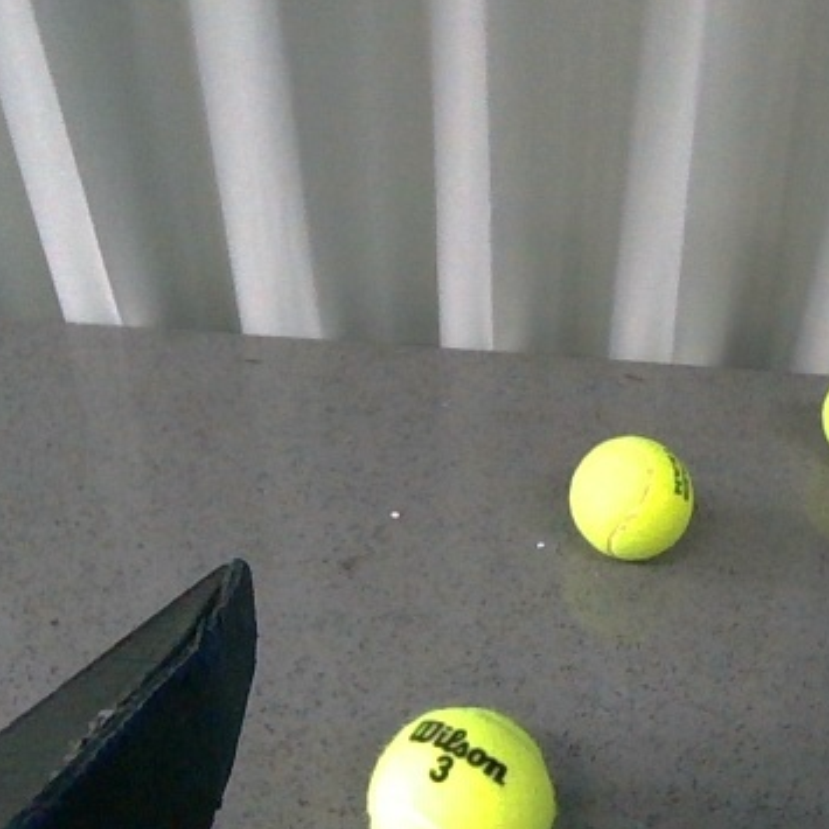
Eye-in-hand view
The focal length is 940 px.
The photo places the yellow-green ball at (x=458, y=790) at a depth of 31.7cm.
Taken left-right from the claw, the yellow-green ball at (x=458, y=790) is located 3.7cm left.
